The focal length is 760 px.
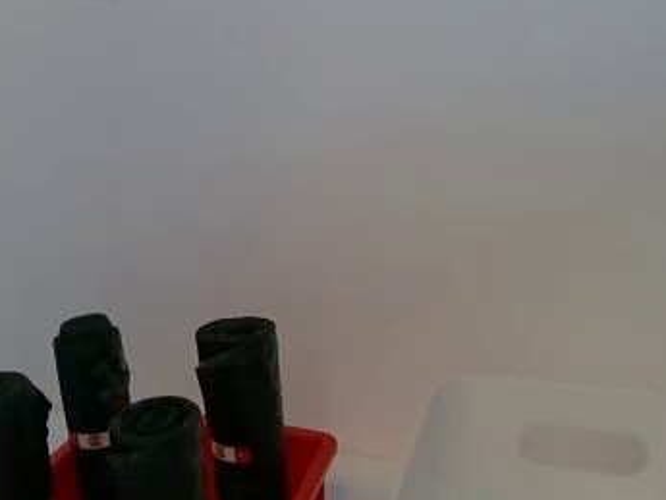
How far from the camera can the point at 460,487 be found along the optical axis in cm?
49.0

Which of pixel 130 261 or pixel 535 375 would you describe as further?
pixel 130 261

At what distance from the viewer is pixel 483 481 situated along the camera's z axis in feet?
1.606

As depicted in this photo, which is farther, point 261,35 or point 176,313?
point 176,313

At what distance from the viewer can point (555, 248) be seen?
52.0 centimetres

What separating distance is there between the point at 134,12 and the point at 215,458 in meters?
0.319

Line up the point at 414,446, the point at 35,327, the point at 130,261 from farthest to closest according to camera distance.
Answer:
the point at 35,327 > the point at 130,261 > the point at 414,446

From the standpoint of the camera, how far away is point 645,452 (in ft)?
1.511

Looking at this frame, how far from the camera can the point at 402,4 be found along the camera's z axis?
502 millimetres

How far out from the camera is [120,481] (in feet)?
1.052

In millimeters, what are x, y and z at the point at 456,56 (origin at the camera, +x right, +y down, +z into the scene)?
(79, -122, 502)

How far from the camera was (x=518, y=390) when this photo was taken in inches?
18.77

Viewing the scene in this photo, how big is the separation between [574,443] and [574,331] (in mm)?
90

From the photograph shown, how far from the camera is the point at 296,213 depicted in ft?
1.853

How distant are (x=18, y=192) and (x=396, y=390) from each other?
1.137ft

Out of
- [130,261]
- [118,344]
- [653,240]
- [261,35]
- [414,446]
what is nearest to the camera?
[414,446]

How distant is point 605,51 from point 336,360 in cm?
28.7

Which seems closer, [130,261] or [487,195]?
[487,195]

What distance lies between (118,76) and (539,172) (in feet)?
1.012

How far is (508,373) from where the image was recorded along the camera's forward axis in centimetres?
55.7

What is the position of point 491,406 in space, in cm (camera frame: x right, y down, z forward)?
(10.1, 10.0, 48.0)

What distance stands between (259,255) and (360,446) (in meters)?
0.177

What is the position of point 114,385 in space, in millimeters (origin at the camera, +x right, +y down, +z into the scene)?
(-131, 81, 449)
